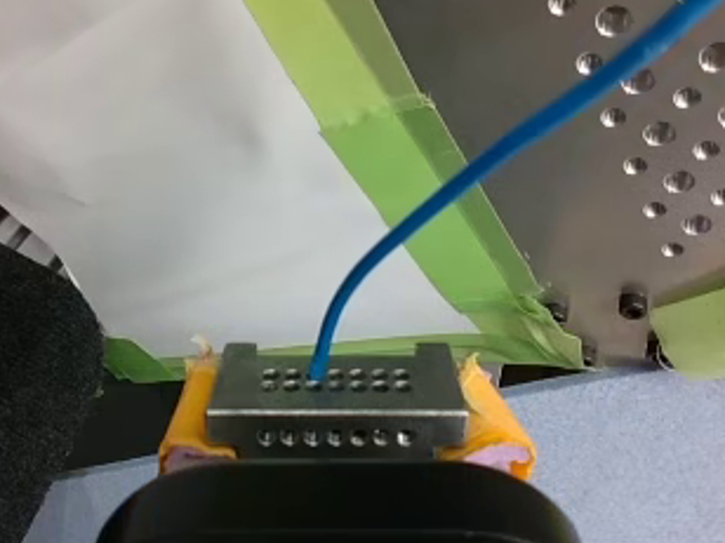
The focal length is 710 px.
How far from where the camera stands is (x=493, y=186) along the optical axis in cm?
25.0

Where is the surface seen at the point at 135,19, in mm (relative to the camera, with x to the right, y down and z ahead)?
(-78, -87, 243)

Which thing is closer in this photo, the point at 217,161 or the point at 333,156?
the point at 333,156

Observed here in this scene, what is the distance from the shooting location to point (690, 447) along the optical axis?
32.4 cm

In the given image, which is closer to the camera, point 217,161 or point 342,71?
point 342,71

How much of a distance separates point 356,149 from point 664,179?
100 mm

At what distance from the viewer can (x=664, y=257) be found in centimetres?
25.4

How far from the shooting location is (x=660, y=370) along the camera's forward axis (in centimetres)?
30.2

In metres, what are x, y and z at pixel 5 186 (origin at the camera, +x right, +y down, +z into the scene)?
(-0.198, -0.047, 0.387)

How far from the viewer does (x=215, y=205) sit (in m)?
0.310

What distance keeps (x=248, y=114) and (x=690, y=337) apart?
182 millimetres

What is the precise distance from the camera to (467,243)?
10.92 inches

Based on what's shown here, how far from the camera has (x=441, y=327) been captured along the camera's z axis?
334 mm

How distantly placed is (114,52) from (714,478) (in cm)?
31.6

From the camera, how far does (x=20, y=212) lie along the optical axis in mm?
410

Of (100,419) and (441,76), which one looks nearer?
(441,76)

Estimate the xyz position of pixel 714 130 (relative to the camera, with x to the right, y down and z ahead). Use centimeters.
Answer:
(10.0, -4.0, 21.0)

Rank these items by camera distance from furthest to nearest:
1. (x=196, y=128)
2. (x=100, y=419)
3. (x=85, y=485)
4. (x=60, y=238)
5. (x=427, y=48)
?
(x=100, y=419)
(x=85, y=485)
(x=60, y=238)
(x=196, y=128)
(x=427, y=48)

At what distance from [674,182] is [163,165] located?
19.9cm

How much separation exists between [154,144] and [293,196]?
0.212 feet

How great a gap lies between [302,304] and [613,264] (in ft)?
0.489

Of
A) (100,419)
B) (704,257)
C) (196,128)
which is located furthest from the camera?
(100,419)

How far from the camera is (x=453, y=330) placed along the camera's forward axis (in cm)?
33.3
